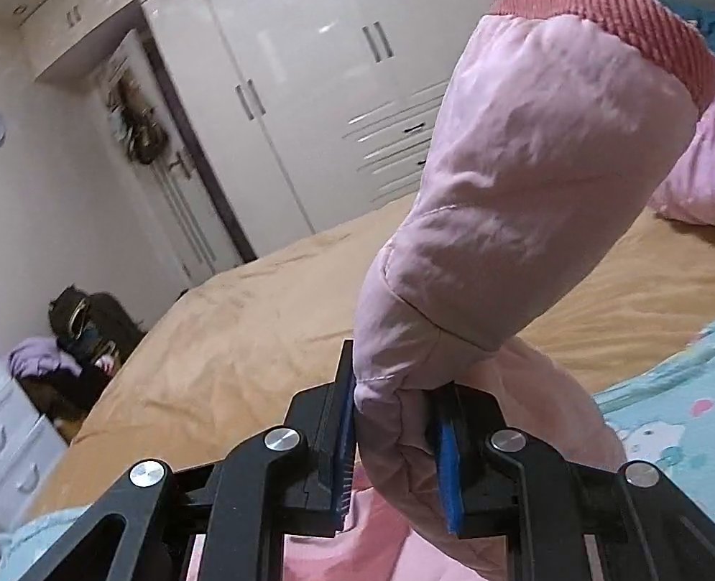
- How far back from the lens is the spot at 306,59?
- 218cm
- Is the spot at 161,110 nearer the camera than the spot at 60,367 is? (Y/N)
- N
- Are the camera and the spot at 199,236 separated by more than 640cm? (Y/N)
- N
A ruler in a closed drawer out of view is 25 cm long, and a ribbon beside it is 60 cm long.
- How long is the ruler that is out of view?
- The ruler is 25 cm long.
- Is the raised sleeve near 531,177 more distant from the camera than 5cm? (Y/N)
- Y
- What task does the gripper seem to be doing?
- It is lifting or folding a padded pink garment.
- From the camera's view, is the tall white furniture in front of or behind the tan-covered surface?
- Behind
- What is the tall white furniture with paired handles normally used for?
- Storing clothes and belongings
